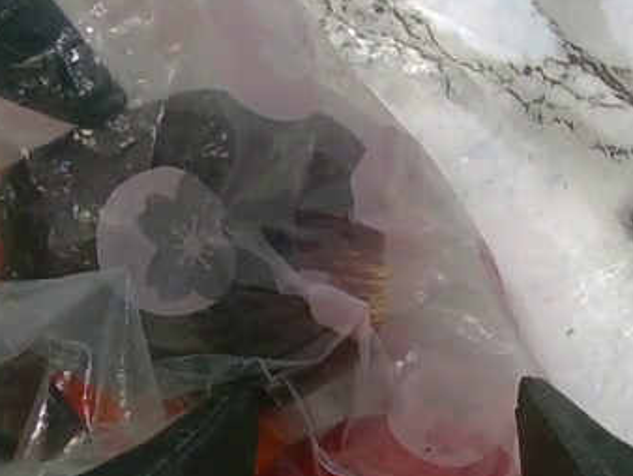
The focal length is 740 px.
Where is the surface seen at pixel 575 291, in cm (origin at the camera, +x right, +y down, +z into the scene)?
(7.2, 1.5, 19.6)

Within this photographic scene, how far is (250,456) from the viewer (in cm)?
14.1

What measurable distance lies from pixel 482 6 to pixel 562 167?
0.049 meters

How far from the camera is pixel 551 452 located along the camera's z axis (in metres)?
0.105

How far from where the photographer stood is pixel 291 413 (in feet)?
0.482

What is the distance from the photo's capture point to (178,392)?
144 millimetres

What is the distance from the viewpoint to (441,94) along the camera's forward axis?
0.673 ft

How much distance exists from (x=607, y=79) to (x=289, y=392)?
122mm

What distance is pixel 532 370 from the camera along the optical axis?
188mm

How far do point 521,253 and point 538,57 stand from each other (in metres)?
0.054

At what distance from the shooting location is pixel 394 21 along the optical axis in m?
0.208

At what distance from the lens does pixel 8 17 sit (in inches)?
5.76

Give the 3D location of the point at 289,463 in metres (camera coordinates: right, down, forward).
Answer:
(-0.005, 0.045, 0.145)

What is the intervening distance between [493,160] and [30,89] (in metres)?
0.115

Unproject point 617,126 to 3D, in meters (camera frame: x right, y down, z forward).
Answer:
(0.082, -0.031, 0.194)

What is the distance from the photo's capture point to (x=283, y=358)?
14.7 cm
